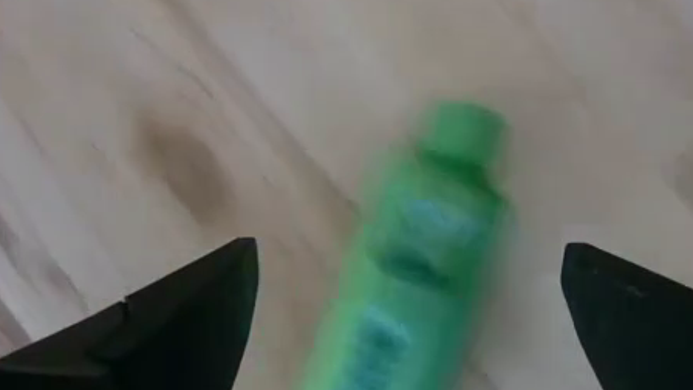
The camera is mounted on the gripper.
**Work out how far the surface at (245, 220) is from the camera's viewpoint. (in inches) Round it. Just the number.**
6

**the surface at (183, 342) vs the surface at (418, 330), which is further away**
surface at (418, 330)

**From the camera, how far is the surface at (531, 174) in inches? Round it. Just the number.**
6

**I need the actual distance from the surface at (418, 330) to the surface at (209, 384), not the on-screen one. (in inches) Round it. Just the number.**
2

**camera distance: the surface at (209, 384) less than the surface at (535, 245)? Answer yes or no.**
Yes

